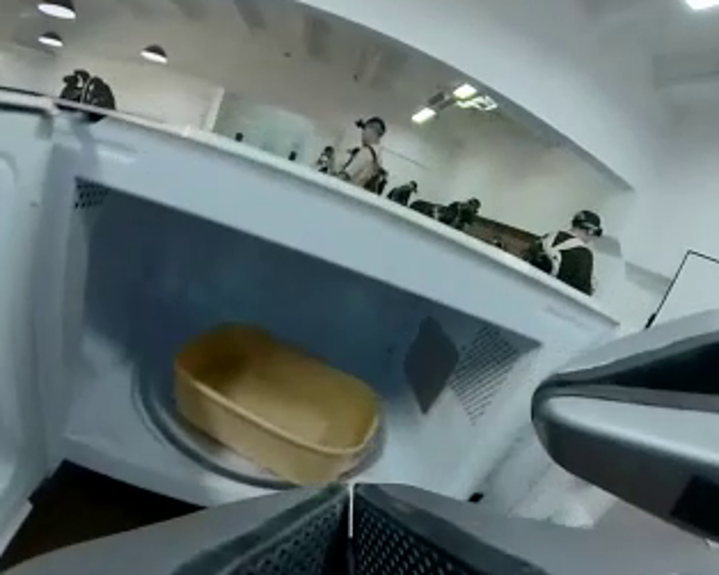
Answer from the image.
[request] How much distance separates the camera from the food container at (x=280, y=402)?
[reply] 29.5 centimetres
[request] Pixel (x=571, y=69) farther than pixel (x=204, y=276) by?
[reply] 201.1 centimetres
[request] 40 centimetres: is pixel (x=390, y=223) farther than that from the camera?
[reply] Nope
